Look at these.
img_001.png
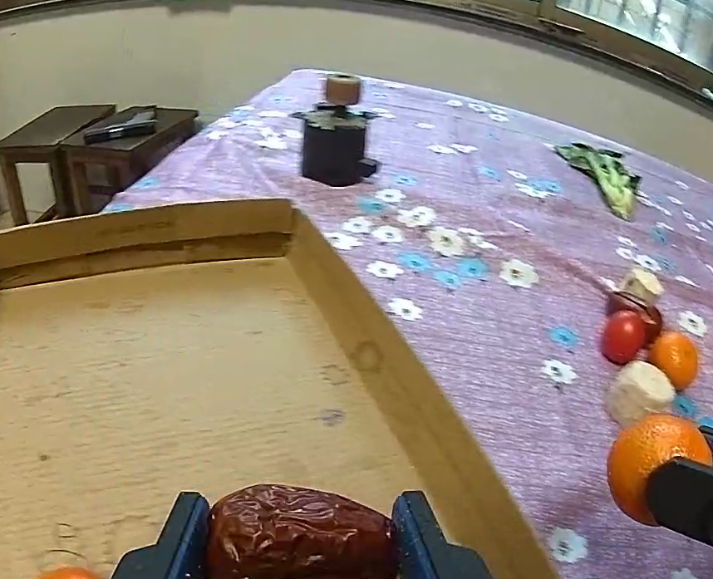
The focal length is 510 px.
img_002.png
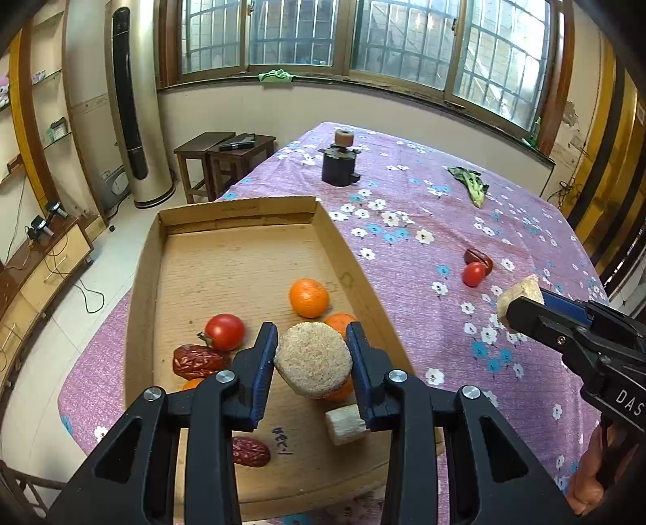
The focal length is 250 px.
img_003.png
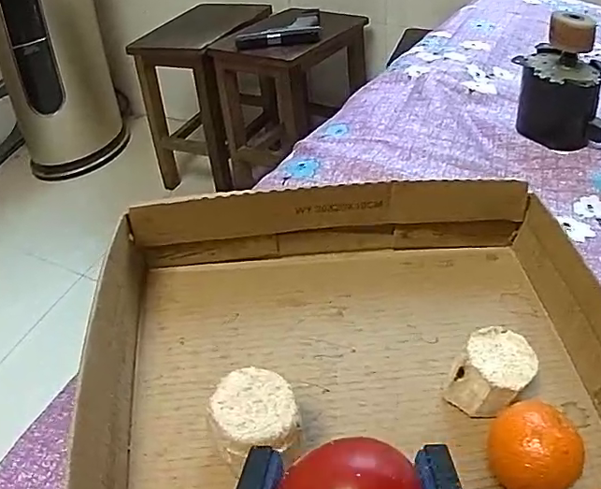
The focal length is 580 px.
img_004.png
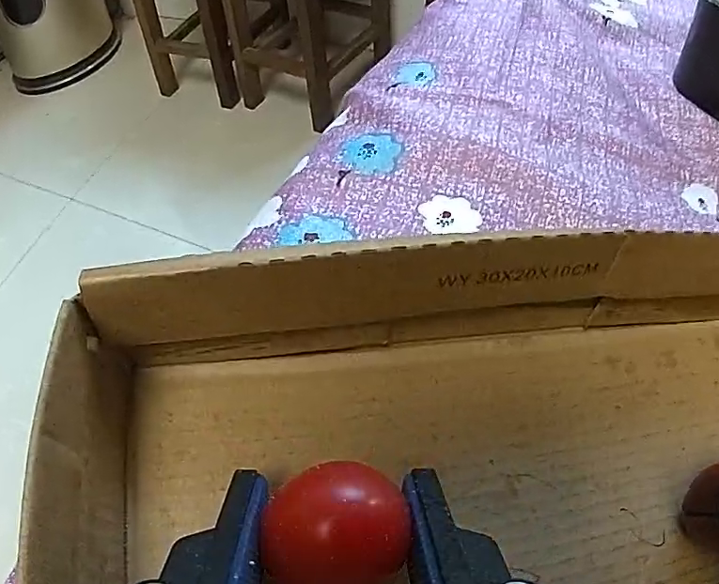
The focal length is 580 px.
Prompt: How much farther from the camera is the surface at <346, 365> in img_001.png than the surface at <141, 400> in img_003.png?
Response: 3.9 cm

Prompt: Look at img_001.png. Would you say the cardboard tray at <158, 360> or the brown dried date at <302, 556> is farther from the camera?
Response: the cardboard tray

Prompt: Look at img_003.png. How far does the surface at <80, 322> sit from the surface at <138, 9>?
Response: about 108.8 cm

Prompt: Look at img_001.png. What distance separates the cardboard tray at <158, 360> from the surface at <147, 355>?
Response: about 0.6 cm

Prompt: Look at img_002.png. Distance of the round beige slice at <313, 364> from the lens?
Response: about 9.3 cm

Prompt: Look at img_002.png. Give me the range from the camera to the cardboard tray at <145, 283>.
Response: about 19.8 cm

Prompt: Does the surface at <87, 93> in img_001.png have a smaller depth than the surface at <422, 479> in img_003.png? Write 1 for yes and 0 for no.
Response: 0

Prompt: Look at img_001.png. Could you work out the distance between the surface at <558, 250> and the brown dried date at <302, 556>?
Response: about 36.5 cm

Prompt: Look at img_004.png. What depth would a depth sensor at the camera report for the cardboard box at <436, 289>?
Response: about 13.2 cm

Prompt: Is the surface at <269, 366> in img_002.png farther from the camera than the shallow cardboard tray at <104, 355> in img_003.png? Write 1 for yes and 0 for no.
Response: 0

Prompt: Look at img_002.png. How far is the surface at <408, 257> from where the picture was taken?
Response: about 30.4 cm

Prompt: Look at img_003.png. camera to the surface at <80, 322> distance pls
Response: about 135.4 cm

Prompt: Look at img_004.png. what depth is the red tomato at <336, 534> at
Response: about 9.3 cm

